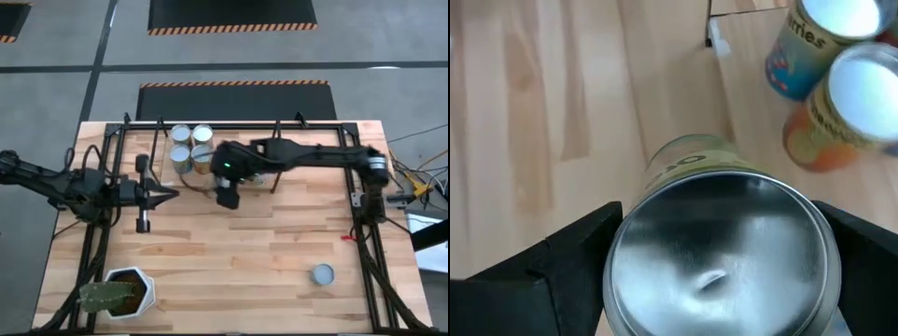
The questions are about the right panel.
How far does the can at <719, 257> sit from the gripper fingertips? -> Approximately 2 cm.
